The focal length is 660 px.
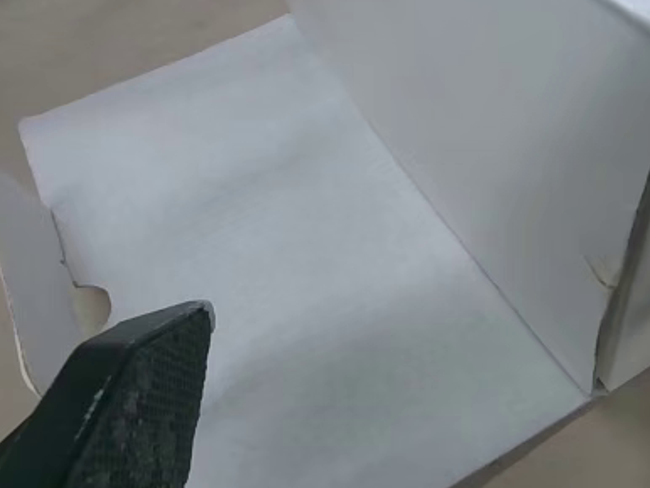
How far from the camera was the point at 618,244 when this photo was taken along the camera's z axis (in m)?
0.08

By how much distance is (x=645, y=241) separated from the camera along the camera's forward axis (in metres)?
0.08

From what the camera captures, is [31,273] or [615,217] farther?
[31,273]

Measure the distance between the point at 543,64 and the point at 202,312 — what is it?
58mm

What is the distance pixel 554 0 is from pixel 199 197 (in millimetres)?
114

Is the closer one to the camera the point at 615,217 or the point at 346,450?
the point at 615,217

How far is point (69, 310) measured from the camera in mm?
152

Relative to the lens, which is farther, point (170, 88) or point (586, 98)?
point (170, 88)

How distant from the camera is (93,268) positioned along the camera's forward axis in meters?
0.17

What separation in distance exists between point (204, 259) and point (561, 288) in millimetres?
86

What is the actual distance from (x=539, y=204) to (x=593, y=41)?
3.2 cm

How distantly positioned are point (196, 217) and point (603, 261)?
0.347 feet

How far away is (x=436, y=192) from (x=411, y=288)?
22mm

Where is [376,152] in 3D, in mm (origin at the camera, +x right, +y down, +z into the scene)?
(13, -23, 163)

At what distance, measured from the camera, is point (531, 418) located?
0.385 ft

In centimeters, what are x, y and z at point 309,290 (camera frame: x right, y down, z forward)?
(-0.3, 1.0, 14.5)

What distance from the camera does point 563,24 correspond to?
71 mm

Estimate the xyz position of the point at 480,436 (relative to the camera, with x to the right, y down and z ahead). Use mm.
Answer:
(29, 36, 118)

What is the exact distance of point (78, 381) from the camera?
0.07 m

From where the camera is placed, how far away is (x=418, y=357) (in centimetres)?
13.0

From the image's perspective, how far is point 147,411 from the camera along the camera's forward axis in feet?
0.25

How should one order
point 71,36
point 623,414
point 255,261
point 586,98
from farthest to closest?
point 71,36 > point 255,261 > point 623,414 > point 586,98

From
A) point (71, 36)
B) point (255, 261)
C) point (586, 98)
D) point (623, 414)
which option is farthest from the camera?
point (71, 36)
